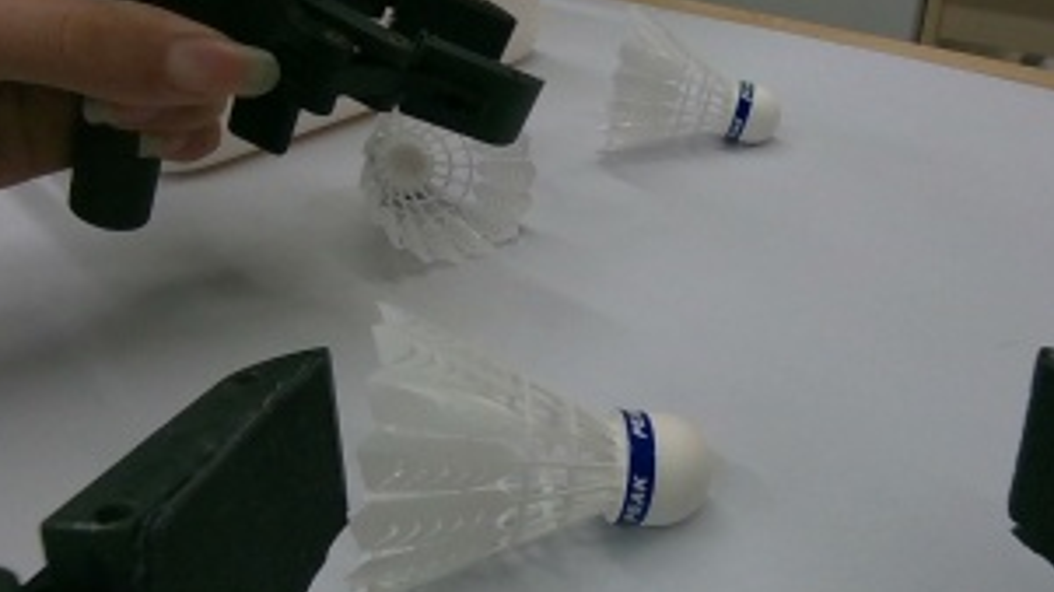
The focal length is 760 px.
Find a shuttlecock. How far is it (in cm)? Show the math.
Position in the image: (442, 183)
Opposite edges: (362, 179), (527, 211)
Size in the image = √((527 − 362)² + (211 − 179)²) = 168 px
Physical size ≈ 6.2 cm
Distance = focal length × physical size ÷ size in the image = 760 × 6.2 ÷ 168 = 28.0 cm
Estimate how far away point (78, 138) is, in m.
0.23
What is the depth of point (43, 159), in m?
0.23
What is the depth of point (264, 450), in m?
0.08
